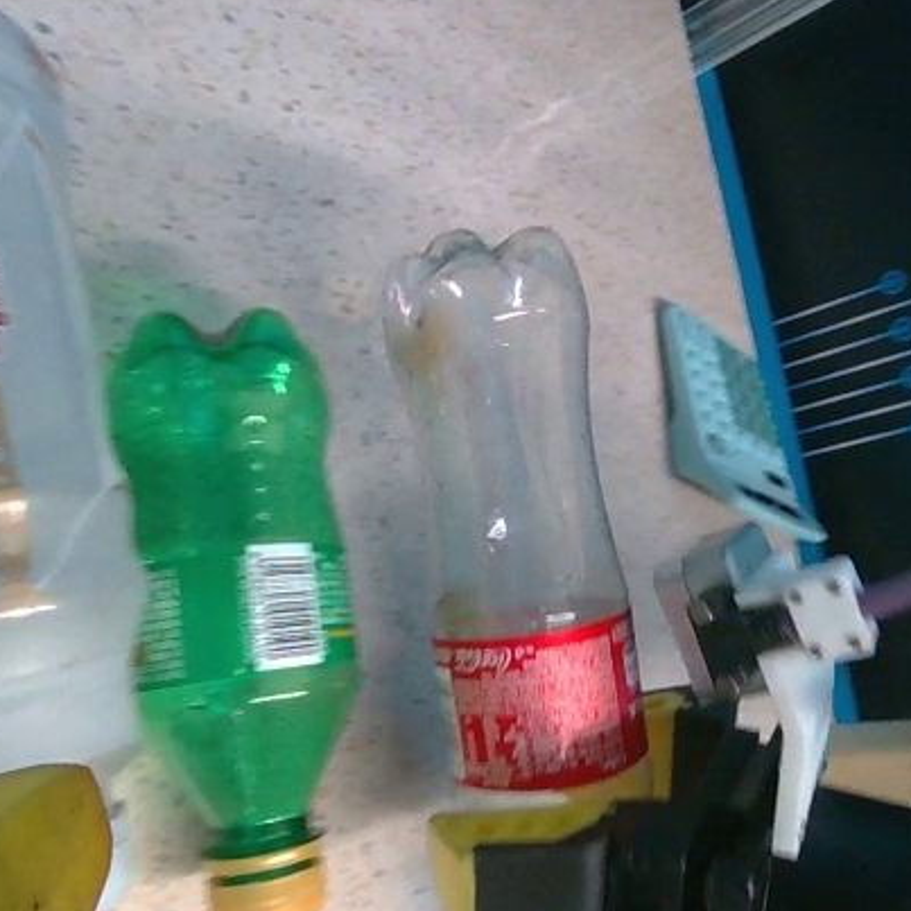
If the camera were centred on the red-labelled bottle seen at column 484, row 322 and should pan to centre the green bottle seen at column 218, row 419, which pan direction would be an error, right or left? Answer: right
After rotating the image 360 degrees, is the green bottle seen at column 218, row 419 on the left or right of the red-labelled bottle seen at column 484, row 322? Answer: left
